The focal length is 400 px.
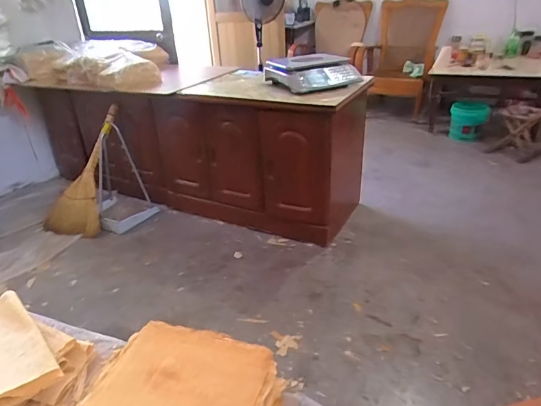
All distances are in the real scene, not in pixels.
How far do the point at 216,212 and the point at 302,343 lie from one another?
3.246 ft

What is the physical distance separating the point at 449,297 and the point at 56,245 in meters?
1.961

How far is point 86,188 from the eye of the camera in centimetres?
219.8

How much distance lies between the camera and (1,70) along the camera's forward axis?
2265 mm

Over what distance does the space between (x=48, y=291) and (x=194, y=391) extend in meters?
1.324

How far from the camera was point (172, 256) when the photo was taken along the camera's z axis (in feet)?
6.577

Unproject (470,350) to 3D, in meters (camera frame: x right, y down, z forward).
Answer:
(0.671, 0.496, 1.346)

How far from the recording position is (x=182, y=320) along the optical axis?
1.542 metres

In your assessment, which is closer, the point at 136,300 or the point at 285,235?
the point at 136,300

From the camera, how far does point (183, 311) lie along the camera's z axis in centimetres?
156.6

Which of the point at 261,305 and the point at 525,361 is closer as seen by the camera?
the point at 525,361

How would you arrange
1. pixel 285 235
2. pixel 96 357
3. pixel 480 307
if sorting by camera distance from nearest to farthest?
pixel 96 357
pixel 480 307
pixel 285 235

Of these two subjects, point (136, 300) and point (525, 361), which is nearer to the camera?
point (525, 361)

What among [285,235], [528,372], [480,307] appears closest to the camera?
[528,372]

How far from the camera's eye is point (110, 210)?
2378mm

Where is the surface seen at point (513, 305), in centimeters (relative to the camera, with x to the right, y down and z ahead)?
(91.0, 38.5, 150.6)

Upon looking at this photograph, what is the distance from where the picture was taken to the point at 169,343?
74.6cm

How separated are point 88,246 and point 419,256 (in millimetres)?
1670

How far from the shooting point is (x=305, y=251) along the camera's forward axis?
1.944 m

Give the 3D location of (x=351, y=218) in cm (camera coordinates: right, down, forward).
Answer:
(43.6, 8.3, 214.9)

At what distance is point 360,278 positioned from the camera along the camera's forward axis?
5.669 ft

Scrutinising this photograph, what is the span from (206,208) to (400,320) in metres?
1.206

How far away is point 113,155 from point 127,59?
0.570 meters
